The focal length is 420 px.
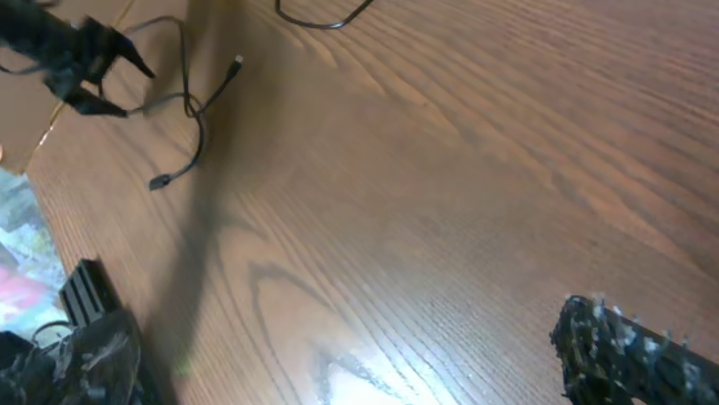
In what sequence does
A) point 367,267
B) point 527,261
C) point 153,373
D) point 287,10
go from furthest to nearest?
point 287,10 > point 153,373 > point 367,267 > point 527,261

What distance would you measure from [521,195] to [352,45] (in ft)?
0.769

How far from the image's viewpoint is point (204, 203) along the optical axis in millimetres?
476

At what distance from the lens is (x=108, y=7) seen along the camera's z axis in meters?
0.698

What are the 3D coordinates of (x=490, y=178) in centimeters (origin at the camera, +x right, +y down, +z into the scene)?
(10.0, -1.9, 32.9)

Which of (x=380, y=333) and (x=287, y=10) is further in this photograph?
(x=287, y=10)

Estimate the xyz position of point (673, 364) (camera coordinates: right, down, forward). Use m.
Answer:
(0.051, 0.026, 0.071)

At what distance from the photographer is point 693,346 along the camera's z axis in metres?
0.249

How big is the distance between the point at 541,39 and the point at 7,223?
97.0 cm

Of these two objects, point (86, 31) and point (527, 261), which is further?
point (86, 31)

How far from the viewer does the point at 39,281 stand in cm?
89.3

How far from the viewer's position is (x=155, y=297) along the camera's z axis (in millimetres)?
473

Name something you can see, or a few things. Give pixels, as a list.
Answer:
- black cable (191, 108)

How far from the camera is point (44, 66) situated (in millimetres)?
440

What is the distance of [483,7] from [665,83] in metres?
0.156

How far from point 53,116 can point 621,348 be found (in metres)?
0.912

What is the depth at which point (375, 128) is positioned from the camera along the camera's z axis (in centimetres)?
39.1

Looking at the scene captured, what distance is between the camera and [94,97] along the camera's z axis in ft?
1.695
